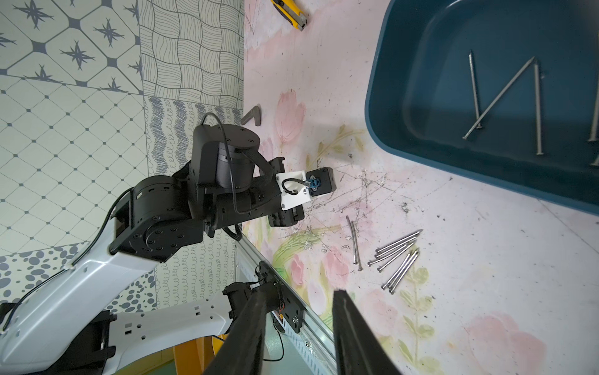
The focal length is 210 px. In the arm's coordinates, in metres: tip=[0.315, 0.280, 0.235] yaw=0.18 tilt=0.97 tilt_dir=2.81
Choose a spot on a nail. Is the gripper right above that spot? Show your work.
Nail: at (531, 60)
Spot straight below the gripper: (458, 227)
Error right in the picture ~ 0.050 m
Error up in the picture ~ 0.144 m
Picture right, in the arm's axes = (cos(yaw), sin(yaw)) = (cos(0.18), sin(0.18)) = (0.984, 0.179)
Picture up, in the arm's axes = (-sin(yaw), cos(yaw)) = (-0.179, 0.984)
Move = error right * picture right + error up * picture up = 0.050 * (0.984, 0.179) + 0.144 * (-0.179, 0.984) = (0.023, 0.151) m
Goal = tip + move = (0.315, 0.280) + (0.023, 0.151) = (0.338, 0.431) m
Length of the move = sqrt(0.023**2 + 0.151**2) = 0.153 m
Lined up (within 0.02 m)? 0.153 >= 0.02, so no
